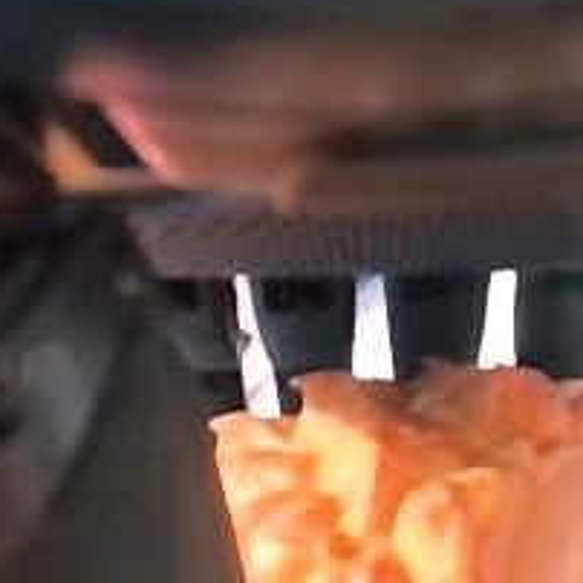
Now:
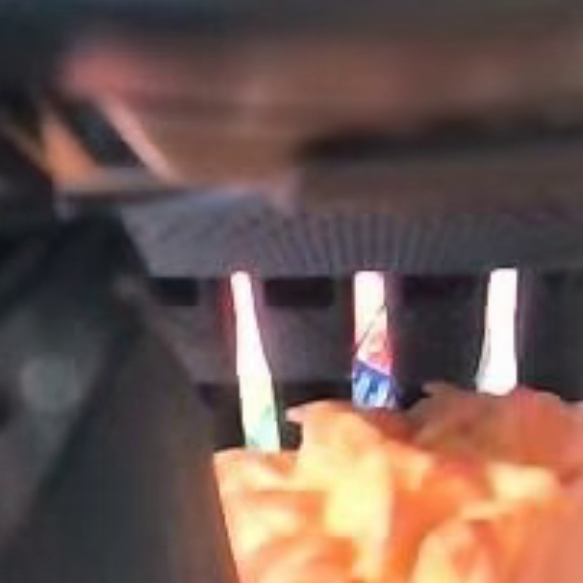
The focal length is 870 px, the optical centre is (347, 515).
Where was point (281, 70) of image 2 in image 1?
on the gripper
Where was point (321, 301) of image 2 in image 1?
on the gripper
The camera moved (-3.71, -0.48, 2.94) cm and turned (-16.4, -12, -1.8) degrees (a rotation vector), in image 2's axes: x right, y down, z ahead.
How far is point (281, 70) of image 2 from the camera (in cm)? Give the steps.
Match in image 1: it moves with the camera, so can't triangulate
Estimated depth: about 5.0 cm
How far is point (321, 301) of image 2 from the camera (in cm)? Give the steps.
Match in image 1: it moves with the camera, so can't triangulate
Estimated depth: about 13.6 cm
